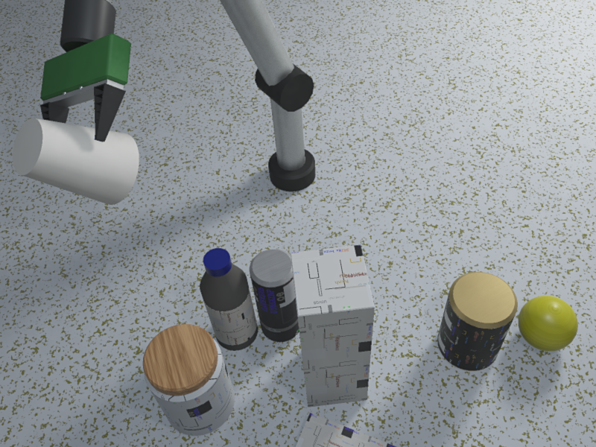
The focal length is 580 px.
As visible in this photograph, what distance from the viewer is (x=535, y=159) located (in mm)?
924

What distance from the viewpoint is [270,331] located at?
2.350ft

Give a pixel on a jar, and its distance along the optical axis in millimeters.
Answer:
[189,379], 582 millimeters

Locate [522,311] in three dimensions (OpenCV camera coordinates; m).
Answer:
(0.271, 0.107, 0.696)

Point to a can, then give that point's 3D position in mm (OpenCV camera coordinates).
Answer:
[476,320], at (192, 104, 618)

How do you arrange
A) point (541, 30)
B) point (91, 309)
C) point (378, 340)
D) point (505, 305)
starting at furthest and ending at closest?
point (541, 30), point (91, 309), point (378, 340), point (505, 305)

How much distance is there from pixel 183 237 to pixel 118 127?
303 millimetres

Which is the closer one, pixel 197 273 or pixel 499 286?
pixel 499 286

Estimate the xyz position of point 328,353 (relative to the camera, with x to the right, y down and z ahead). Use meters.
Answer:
(0.031, 0.132, 0.583)

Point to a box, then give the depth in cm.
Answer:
(334,323), 53.9 cm

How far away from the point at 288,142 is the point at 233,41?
452mm

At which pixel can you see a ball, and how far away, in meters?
(547, 323), 0.666 meters

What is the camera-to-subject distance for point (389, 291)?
778 millimetres

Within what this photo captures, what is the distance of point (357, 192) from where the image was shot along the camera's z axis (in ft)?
2.950

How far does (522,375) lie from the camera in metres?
0.691

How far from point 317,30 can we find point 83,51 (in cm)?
66.1

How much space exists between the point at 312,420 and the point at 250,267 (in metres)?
0.187

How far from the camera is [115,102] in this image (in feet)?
2.050

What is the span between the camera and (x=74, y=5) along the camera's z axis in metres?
0.647

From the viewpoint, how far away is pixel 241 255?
2.730 ft

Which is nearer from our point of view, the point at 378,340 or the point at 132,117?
the point at 378,340
